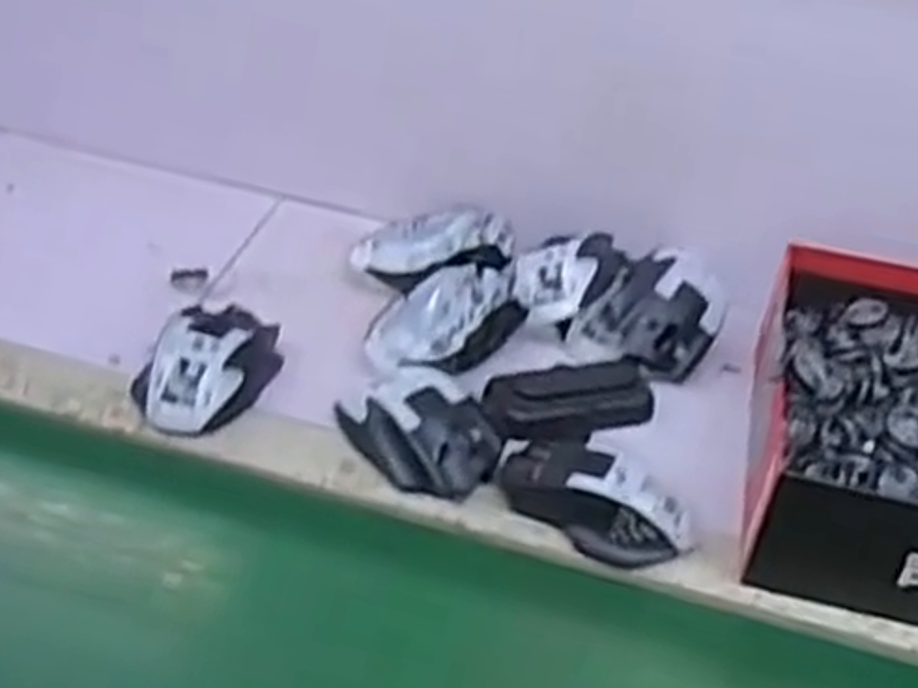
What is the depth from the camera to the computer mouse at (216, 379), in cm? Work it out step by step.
Opposite edges: (137, 371), (280, 370)
Physical span across the view ≈ 9.2 cm
Span in pixels = sqrt((280 - 137)^2 + (371 - 370)^2) = 143 px
Focal length ≈ 1250 px
Distance from the camera = focal length * physical span / span in pixels = 1250 * 9.2 / 143 = 80.4 cm
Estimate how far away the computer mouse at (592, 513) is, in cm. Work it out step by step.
Opposite edges: (509, 448), (681, 556)
Physical span across the view ≈ 11.8 cm
Span in pixels = sqrt((681 - 509)^2 + (556 - 448)^2) = 203 px
Distance from the camera = focal length * physical span / span in pixels = 1250 * 11.8 / 203 = 72.7 cm
